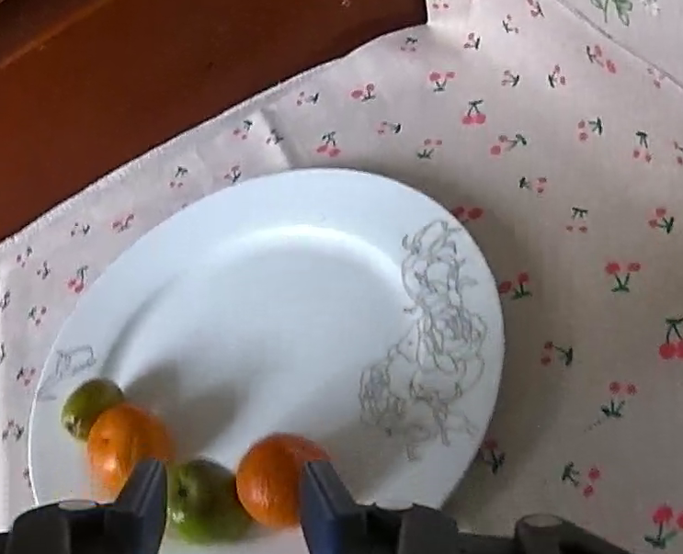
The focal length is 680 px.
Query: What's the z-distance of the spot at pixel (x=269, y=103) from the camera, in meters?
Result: Estimated at 0.383 m.
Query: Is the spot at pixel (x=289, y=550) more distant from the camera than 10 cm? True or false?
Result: True.
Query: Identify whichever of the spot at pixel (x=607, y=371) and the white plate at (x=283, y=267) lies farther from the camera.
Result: The white plate at (x=283, y=267).
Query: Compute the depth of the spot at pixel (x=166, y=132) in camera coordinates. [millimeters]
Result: The depth is 390 mm.
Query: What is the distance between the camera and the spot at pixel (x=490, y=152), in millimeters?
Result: Looks like 311 mm.
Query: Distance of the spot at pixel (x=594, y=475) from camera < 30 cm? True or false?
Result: True.
